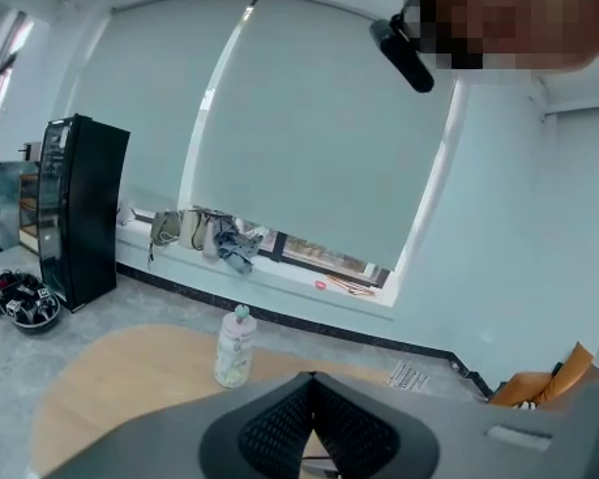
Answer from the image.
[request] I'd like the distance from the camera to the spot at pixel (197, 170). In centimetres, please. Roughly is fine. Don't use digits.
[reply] One hundred forty-three centimetres.
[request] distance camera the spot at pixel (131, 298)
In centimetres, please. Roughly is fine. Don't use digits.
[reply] One hundred twelve centimetres.
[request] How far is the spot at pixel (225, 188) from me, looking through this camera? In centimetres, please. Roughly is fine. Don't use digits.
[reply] One hundred forty-four centimetres.
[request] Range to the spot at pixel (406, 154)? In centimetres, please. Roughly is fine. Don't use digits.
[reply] One hundred thirty-two centimetres.
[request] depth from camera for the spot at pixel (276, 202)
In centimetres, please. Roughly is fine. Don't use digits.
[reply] One hundred forty-four centimetres.
